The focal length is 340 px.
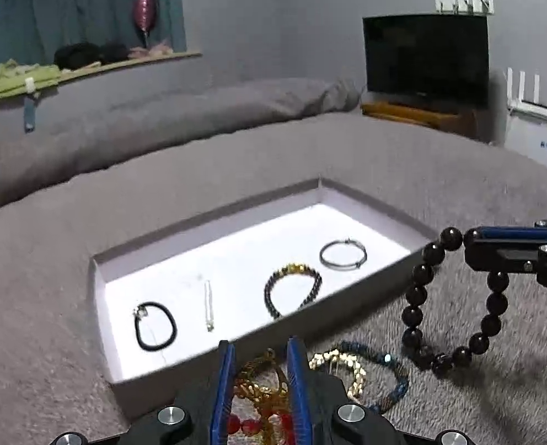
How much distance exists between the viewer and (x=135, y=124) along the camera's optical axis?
0.804 metres

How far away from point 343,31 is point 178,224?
212.6cm

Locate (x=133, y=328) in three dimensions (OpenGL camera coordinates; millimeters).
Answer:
(-117, -86, -256)

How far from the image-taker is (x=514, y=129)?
110.5 centimetres

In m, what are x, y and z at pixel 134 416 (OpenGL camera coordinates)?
(-0.089, -0.121, -0.177)

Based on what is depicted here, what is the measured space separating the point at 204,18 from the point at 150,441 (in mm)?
2616

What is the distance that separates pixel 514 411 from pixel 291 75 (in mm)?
2726

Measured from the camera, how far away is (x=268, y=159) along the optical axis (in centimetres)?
65.8

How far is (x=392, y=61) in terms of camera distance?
1554 millimetres

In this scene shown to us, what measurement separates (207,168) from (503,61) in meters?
1.371

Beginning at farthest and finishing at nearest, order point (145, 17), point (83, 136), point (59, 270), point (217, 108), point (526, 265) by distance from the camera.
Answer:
point (145, 17)
point (217, 108)
point (83, 136)
point (59, 270)
point (526, 265)

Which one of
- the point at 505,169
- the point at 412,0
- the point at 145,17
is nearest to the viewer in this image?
the point at 505,169

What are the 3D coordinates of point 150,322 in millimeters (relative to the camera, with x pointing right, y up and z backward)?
(-103, -81, -261)

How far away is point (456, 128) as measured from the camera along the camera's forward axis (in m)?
1.347

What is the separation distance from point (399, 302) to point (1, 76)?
2.422m

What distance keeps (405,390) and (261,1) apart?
9.246 feet

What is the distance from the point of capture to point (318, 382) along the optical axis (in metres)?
0.089

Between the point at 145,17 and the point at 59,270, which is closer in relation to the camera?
the point at 59,270

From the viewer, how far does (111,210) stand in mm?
507

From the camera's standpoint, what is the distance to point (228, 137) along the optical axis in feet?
2.839

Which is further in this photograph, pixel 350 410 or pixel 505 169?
pixel 505 169

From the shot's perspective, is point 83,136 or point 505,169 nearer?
point 505,169

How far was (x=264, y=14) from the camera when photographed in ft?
7.691
